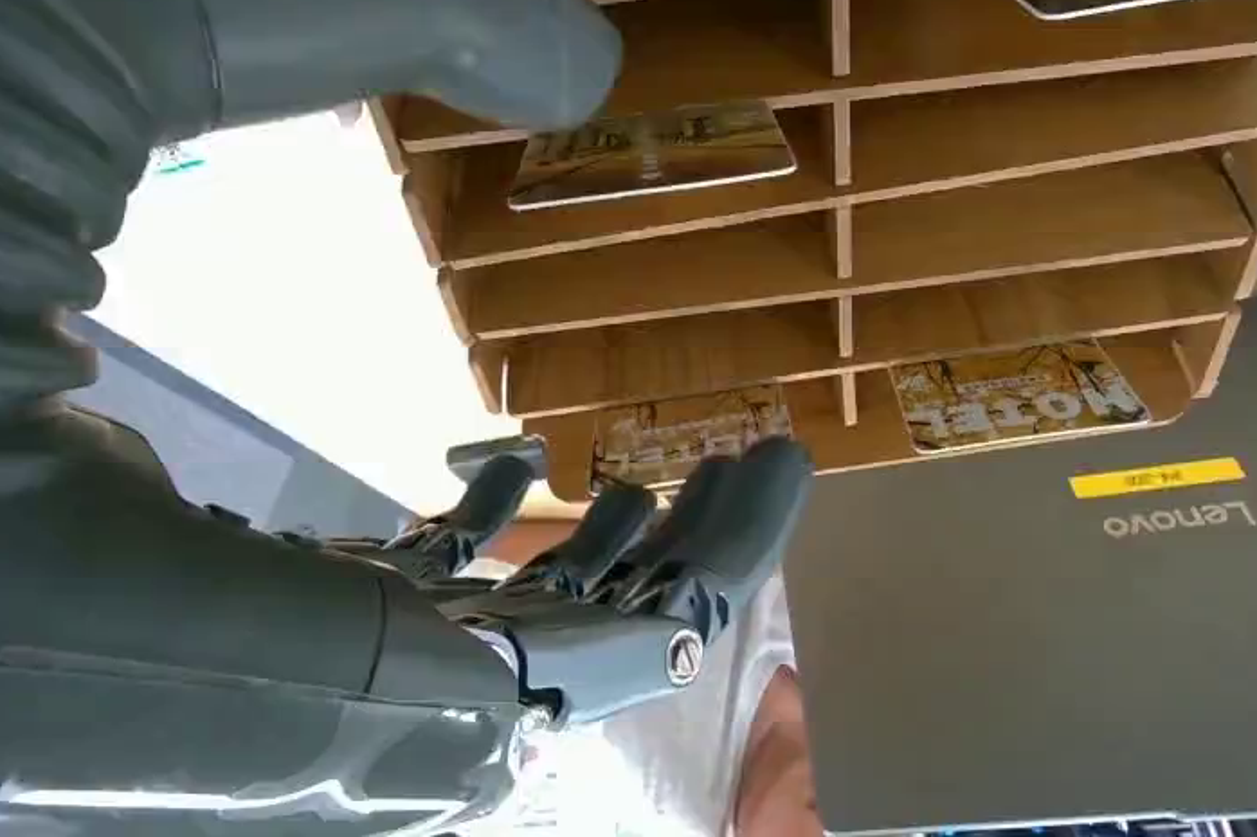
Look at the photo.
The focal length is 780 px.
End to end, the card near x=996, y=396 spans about 53mm.
